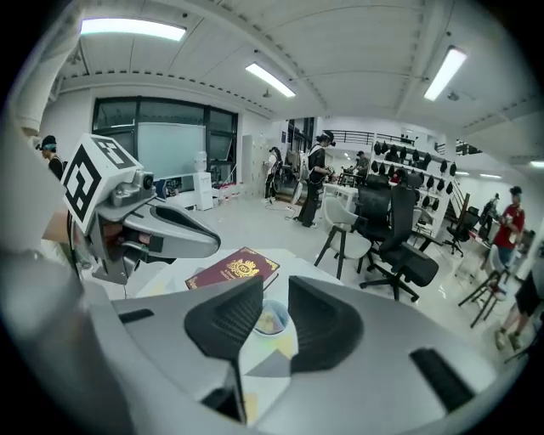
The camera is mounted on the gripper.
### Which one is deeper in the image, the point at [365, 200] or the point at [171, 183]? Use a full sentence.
Of the two, the point at [171, 183] and the point at [365, 200], the farther is the point at [171, 183].

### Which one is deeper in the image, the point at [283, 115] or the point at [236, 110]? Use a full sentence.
Of the two, the point at [236, 110] and the point at [283, 115], the farther is the point at [283, 115].

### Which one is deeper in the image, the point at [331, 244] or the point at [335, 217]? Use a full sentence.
Of the two, the point at [335, 217] and the point at [331, 244], the farther is the point at [335, 217].

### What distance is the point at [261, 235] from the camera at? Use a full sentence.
Relative to the camera, the point at [261, 235] sits at a depth of 1.98 meters.

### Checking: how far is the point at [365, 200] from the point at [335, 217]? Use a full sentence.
The point at [365, 200] and the point at [335, 217] sit about 0.74 meters from each other.

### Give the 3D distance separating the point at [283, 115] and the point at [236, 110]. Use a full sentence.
A straight line from the point at [283, 115] to the point at [236, 110] would be 1.48 meters long.

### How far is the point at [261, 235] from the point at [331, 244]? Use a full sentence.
The straight-line distance between the point at [261, 235] and the point at [331, 244] is 1.18 meters.

